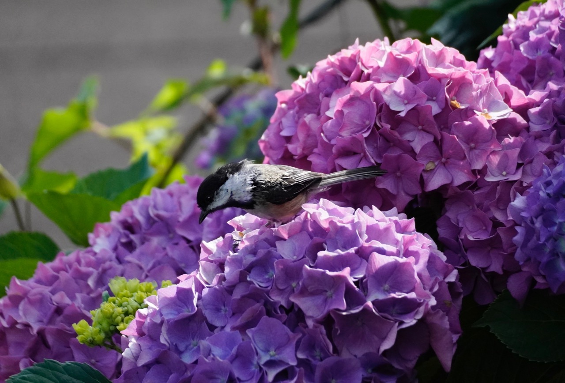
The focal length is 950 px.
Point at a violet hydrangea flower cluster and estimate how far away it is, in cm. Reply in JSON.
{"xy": [393, 120], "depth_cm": 56.9}
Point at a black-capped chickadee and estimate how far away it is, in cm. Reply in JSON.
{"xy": [269, 189], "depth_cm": 62.6}
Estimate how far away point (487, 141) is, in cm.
55.8
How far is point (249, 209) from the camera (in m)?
0.63
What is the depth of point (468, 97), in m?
0.56
